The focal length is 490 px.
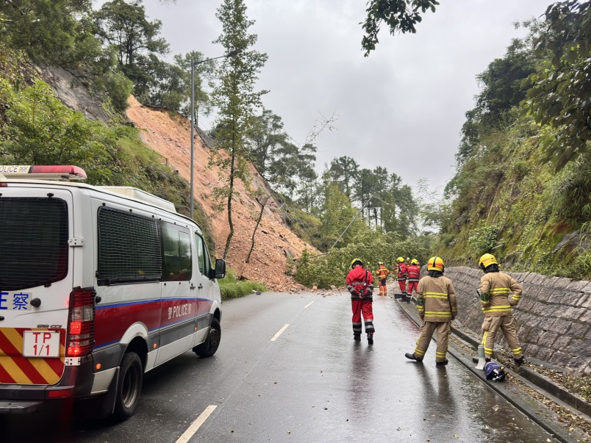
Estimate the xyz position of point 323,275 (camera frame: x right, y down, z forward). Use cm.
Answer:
(177, 348, 3128)

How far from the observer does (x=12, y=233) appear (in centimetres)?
435

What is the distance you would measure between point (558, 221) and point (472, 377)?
512 centimetres

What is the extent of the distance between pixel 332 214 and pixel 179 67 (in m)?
23.4

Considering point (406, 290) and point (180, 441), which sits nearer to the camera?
point (180, 441)

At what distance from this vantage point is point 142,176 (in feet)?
75.7

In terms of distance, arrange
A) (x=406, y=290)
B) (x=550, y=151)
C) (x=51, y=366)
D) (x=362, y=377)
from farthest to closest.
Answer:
1. (x=406, y=290)
2. (x=362, y=377)
3. (x=550, y=151)
4. (x=51, y=366)

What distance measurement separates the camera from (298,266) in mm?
32493

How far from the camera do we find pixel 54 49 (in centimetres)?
1140

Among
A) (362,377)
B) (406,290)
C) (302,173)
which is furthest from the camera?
(302,173)

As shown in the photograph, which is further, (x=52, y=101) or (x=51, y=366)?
(x=52, y=101)

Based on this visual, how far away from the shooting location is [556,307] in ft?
27.7

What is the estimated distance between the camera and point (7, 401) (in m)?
4.10

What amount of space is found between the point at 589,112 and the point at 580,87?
244mm

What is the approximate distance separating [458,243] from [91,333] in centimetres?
1965

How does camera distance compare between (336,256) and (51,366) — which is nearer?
(51,366)

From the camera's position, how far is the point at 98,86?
782 inches

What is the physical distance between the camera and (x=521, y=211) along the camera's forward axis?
14279 mm

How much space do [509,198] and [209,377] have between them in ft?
42.1

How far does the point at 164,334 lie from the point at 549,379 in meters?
5.29

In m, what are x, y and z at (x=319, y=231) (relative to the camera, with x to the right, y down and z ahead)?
(2.78, 1.14, 58.27)

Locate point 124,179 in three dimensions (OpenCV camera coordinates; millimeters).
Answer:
(-5638, -1379, 15693)

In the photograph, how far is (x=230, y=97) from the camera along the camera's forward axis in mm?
28236
